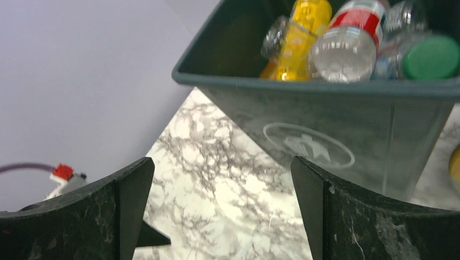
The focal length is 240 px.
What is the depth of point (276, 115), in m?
0.283
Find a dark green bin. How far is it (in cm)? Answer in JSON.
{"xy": [363, 127], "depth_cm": 22.3}
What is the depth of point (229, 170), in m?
0.626
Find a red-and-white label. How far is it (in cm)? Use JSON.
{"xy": [361, 13], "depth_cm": 25.1}
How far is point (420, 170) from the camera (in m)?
0.280
